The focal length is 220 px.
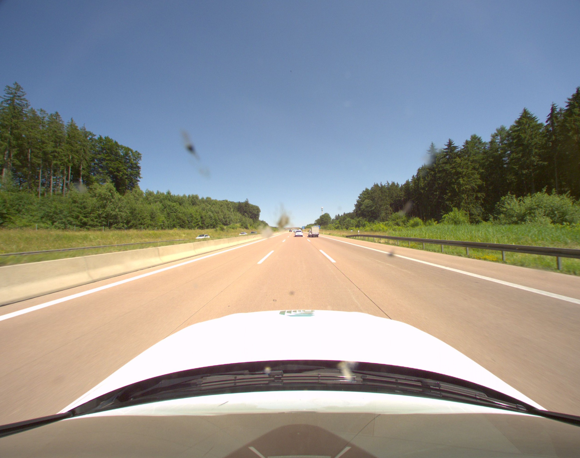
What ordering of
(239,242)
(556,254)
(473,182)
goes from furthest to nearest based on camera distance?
1. (473,182)
2. (239,242)
3. (556,254)

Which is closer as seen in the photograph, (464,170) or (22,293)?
(22,293)

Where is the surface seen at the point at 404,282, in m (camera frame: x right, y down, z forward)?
(3.06, 1.50, 6.00)

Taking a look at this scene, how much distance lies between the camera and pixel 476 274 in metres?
6.75

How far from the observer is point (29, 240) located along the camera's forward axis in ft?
80.8

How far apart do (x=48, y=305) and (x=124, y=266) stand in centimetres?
376

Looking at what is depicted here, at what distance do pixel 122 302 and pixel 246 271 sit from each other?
384 centimetres

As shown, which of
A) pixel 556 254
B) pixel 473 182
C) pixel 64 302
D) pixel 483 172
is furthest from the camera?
pixel 483 172

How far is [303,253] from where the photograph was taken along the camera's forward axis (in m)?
13.5

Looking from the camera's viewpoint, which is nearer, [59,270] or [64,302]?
[64,302]

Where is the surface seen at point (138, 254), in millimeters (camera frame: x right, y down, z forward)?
(-6468, 1097, 9039)

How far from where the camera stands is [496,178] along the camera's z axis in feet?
188

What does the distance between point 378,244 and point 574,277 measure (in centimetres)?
1415

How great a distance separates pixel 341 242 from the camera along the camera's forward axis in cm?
2387

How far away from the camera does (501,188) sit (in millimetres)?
55625

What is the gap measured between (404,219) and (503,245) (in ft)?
232

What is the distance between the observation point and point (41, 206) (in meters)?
37.4

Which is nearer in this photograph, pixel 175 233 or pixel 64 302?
pixel 64 302

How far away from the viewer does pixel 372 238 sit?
27.0 meters

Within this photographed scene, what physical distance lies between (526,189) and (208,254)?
245 feet

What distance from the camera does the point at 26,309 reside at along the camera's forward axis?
14.3 ft

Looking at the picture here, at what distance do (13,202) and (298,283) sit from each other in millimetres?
53896

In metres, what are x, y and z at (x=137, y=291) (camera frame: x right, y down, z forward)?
(-4.03, 1.61, 5.59)
